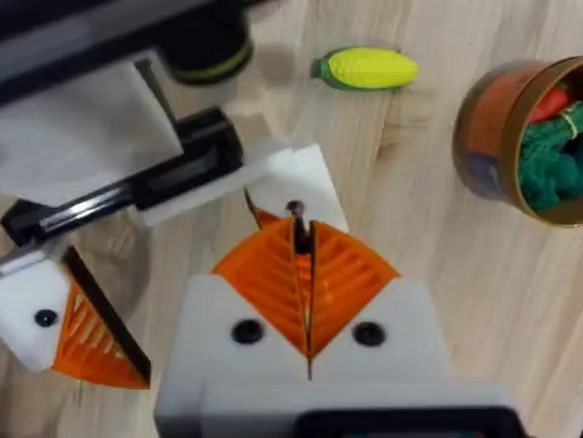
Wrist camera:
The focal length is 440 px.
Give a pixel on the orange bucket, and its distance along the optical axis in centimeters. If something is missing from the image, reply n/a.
(486, 134), 37.4 cm
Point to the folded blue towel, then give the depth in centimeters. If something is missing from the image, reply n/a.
n/a
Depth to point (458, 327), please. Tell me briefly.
From the lens, point (458, 327) is about 50.9 cm away.
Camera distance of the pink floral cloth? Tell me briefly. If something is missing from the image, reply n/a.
n/a
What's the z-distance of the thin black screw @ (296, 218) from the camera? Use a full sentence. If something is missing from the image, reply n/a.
By my estimate, the thin black screw @ (296, 218) is 19.1 cm from the camera.
